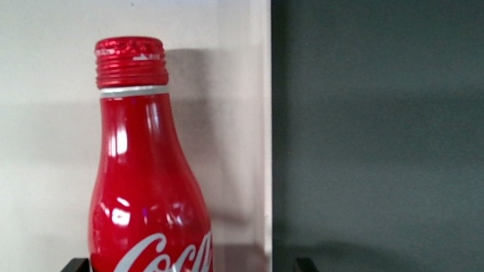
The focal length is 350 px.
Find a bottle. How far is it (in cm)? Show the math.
Location: (150, 246)
Edge pixels: (91, 204), (201, 196)
Size in the image = sqrt((201 - 91)^2 + (204 - 196)^2) = 110 px
Physical size ≈ 4.4 cm
Depth = focal length * physical size / size in the image = 350 * 4.4 / 110 = 14.0 cm
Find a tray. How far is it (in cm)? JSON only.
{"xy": [18, 6], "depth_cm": 18.2}
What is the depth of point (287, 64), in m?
0.162
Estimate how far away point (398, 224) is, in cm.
16.2
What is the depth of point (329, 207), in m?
0.167
